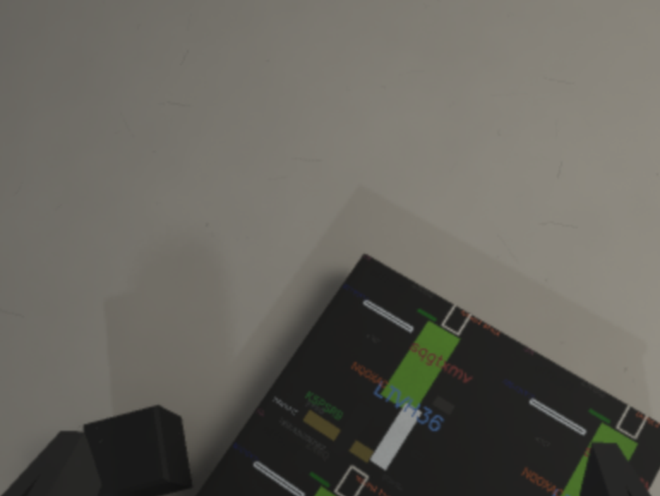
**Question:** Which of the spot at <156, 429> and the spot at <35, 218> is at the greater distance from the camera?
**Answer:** spot at <35, 218>

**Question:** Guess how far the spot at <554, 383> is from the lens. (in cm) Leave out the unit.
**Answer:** 23.4

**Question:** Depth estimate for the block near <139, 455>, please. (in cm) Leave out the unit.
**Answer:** 23.7

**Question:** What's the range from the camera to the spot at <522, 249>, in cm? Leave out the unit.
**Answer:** 27.3

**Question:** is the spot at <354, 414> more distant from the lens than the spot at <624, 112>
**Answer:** No

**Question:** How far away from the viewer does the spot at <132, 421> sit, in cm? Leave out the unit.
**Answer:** 24.2

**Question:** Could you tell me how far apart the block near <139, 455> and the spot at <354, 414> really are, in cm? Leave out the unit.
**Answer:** 7.1

